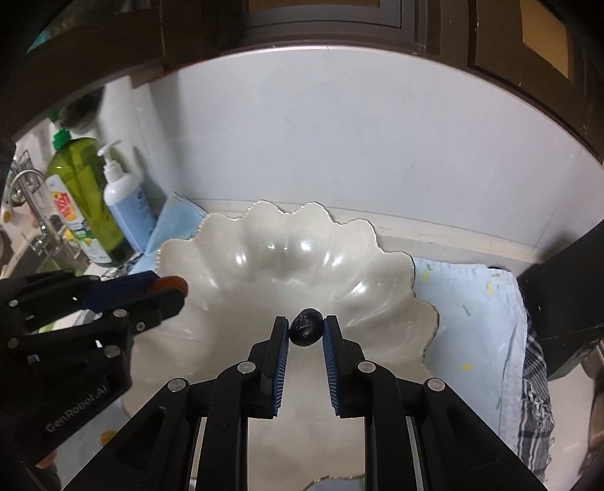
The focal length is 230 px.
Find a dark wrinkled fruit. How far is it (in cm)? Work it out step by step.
Pixel: (305, 329)
Opposite edges: (294, 343), (320, 313)
Span in pixels = √((320 - 294)² + (343 - 313)²) = 40 px
Real span ≈ 2.1 cm
Distance from the camera = focal length · real span / span in pixels = 230 · 2.1 / 40 = 12.1 cm
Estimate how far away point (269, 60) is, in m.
0.157
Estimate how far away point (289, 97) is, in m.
0.185
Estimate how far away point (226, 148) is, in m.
0.239
